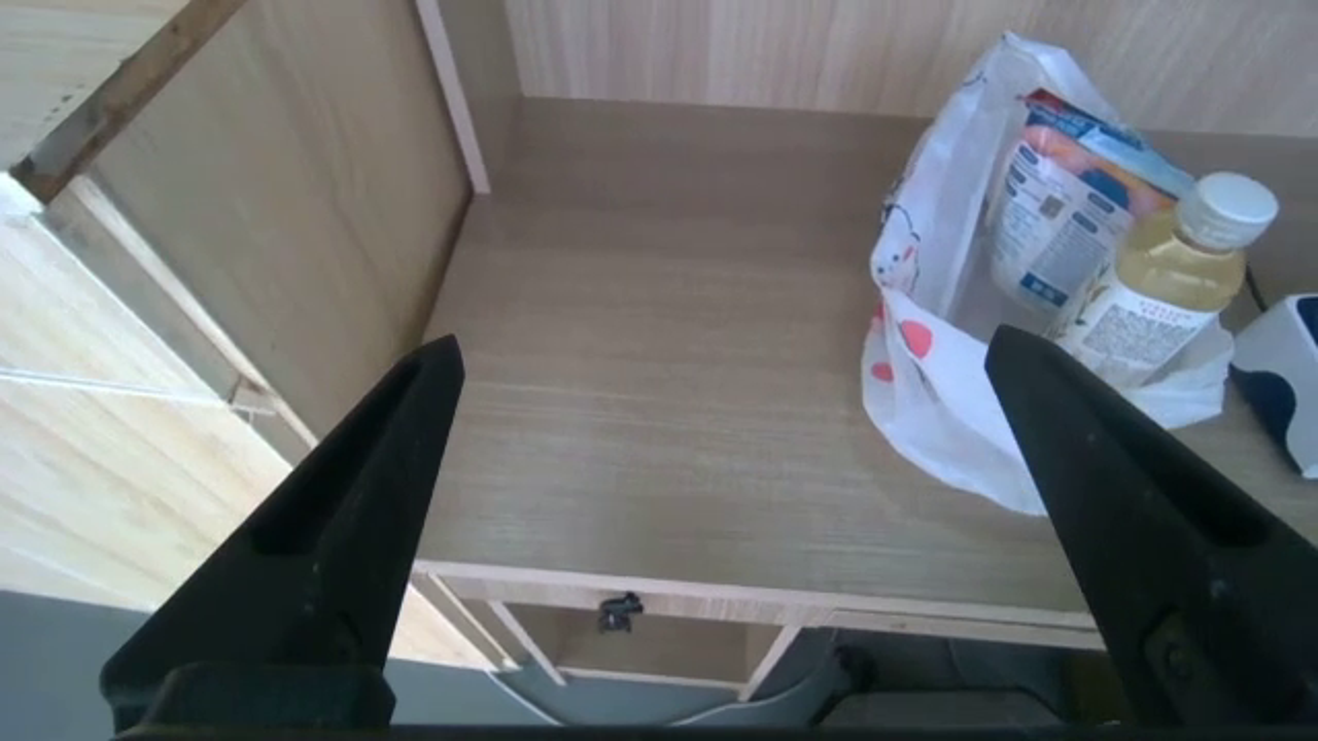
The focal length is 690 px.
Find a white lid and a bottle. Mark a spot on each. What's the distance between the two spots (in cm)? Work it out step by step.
White lid: pixel (1228, 206), depth ≈ 34.0 cm
Bottle: pixel (1160, 289), depth ≈ 37.2 cm
Gap in the image plane ≈ 3.8 cm
Depth gap = 37.2 - 34.0 = 3.2 cm
Total distance = √(gap in the image plane² + depth gap²) = √(3.8² + 3.2²) = 5.0 cm
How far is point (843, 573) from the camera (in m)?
0.413
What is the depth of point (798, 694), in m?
1.016
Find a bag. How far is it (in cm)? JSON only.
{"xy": [931, 400], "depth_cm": 42.6}
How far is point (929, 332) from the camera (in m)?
0.419
